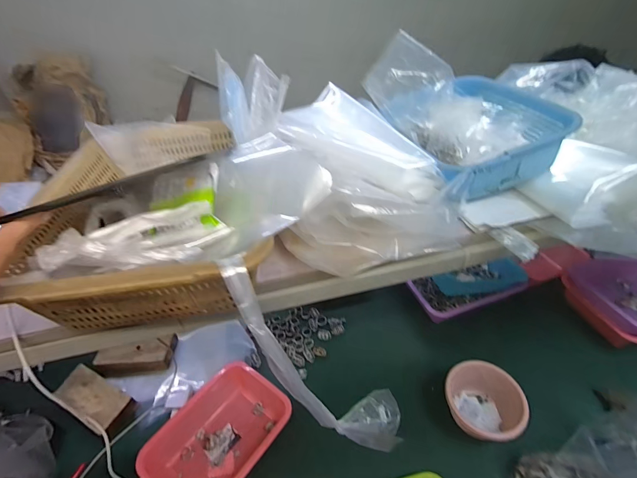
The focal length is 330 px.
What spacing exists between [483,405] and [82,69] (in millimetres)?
1903

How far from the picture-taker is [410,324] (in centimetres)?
92.5

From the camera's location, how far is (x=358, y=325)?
0.943 meters

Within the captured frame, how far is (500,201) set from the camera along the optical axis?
47.0 cm

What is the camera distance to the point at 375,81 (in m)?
0.543

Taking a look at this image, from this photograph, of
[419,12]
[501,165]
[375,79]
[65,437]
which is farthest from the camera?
[419,12]

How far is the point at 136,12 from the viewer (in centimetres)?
161.9

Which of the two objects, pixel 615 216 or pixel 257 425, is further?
pixel 257 425

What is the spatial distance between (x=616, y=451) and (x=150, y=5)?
2.268 metres

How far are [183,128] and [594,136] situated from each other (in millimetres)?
642

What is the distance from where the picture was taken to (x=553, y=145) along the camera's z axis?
16.96 inches

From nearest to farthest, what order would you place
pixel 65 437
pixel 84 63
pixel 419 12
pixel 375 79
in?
pixel 375 79 → pixel 65 437 → pixel 84 63 → pixel 419 12

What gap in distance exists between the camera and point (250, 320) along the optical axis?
0.289 m

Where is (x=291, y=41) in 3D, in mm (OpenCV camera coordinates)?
(-144, -1040, 1737)

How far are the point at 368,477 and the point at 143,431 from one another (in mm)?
494

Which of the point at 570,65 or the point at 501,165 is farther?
the point at 570,65

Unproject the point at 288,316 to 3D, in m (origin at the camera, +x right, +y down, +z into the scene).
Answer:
(-0.081, 0.213, 0.899)

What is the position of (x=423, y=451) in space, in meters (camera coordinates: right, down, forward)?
(0.265, 0.536, 0.833)

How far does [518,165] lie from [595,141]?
17.7 centimetres

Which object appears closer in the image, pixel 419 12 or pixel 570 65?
pixel 570 65

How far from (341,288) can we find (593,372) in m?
0.828

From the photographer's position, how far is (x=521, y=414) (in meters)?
0.640

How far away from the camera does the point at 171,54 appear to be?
1706 mm
